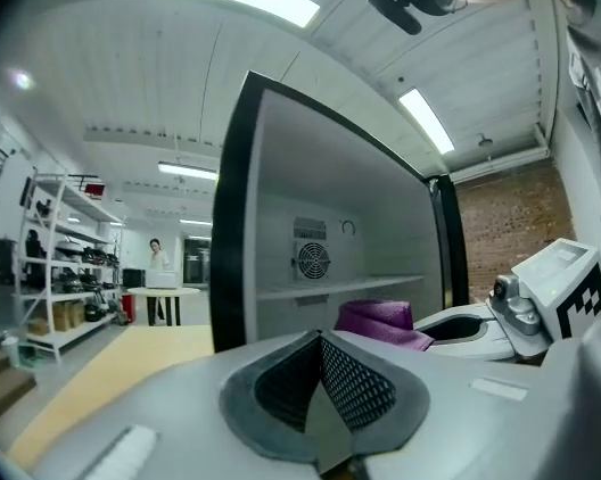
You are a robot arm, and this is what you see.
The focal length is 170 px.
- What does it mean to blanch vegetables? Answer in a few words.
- Boil briefly, then cool quickly
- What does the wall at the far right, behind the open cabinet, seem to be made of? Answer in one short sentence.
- It seems to be made of brick.
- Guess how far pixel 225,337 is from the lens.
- 9.7 cm from the camera.
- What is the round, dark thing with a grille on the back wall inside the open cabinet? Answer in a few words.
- A fan
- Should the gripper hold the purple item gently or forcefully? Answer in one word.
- Gently
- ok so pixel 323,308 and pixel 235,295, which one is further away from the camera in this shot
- I think pixel 323,308.
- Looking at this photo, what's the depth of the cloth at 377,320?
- Maybe 13.0 cm.
